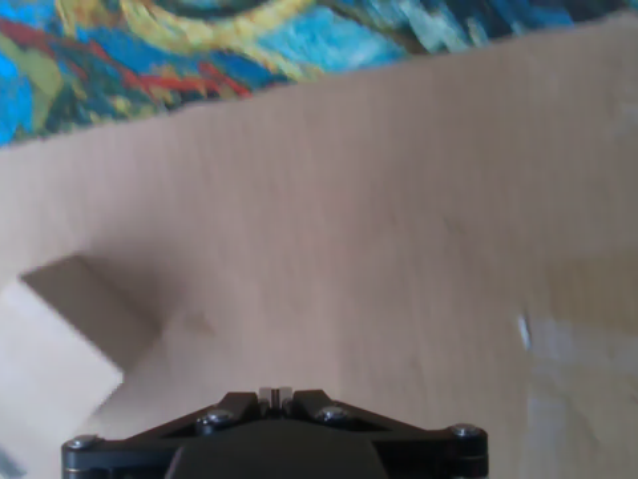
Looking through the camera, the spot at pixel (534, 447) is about 31.5 cm away.
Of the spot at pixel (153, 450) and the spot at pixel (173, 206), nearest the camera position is the spot at pixel (153, 450).
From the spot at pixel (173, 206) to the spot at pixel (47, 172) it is 6.5 cm.
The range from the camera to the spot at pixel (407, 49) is 29.2 cm.
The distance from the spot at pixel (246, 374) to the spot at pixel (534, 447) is 15.2 cm.
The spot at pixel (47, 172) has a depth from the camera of 29.3 cm.
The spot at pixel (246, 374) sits 30.6 cm from the camera.
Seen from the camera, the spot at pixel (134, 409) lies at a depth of 30.7 cm.
